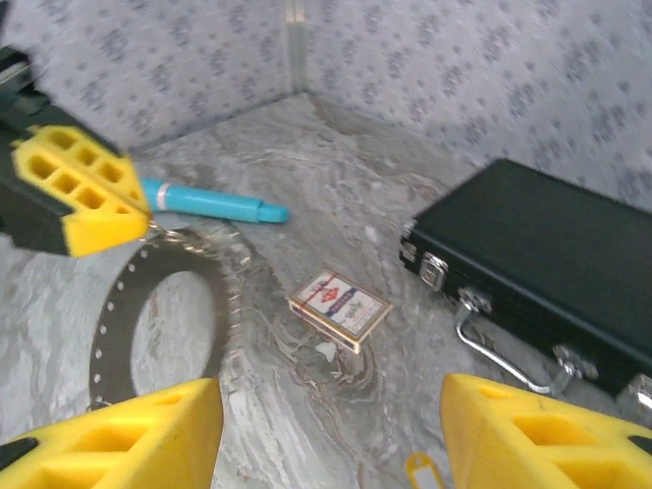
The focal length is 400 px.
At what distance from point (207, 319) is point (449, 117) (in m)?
0.508

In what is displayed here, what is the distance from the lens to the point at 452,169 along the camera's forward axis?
0.614 m

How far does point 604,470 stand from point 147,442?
0.071 m

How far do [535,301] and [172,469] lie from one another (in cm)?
33.7

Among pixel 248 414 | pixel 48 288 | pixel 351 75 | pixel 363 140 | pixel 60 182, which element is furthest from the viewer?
pixel 351 75

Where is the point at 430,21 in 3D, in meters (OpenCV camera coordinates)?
(0.160, -0.347, 0.613)

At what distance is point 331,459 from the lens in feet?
0.998

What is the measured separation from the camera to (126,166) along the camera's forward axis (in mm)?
206

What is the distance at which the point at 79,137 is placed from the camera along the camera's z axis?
0.196 meters

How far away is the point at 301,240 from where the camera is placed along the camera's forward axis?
1.639 feet

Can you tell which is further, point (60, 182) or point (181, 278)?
point (181, 278)

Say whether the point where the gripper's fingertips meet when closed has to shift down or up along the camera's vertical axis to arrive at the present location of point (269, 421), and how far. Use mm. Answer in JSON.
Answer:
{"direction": "down", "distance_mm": 111}

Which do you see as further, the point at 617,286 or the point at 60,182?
the point at 617,286

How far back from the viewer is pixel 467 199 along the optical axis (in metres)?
0.441

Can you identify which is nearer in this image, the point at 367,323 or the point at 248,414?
the point at 248,414

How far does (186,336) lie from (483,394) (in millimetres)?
364

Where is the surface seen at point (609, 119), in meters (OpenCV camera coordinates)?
(0.356, -0.158, 0.497)

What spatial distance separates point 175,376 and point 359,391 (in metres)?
0.167

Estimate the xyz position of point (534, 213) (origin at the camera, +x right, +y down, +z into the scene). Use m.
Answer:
(0.219, -0.033, 0.418)

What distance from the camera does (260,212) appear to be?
0.509 meters

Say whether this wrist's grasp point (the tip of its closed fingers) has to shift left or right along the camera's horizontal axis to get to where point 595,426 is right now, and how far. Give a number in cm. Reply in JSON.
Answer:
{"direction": "right", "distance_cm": 4.3}

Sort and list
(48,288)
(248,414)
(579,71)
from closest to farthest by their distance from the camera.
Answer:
1. (248,414)
2. (48,288)
3. (579,71)

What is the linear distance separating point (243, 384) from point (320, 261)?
6.72 inches

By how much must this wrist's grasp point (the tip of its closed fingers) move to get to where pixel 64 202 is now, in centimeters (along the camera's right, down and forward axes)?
(-12.0, -5.5, 8.5)

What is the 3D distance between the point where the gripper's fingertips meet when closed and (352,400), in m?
0.266

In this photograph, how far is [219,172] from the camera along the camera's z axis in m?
0.631

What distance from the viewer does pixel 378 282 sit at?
0.442 meters
